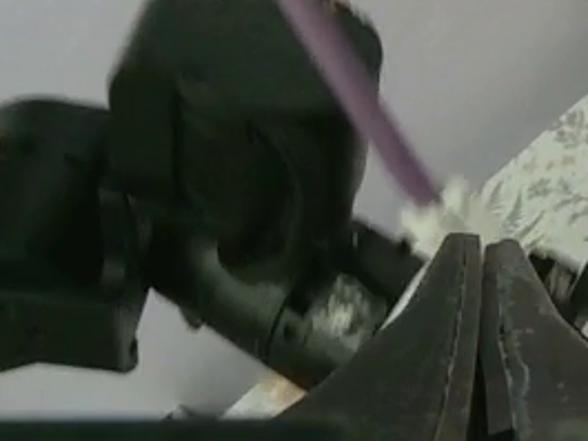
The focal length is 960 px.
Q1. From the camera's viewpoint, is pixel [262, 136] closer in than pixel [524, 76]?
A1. Yes

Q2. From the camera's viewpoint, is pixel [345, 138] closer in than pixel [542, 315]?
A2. No

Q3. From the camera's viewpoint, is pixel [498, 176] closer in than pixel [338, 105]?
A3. No

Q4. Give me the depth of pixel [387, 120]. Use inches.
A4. 10.1 inches

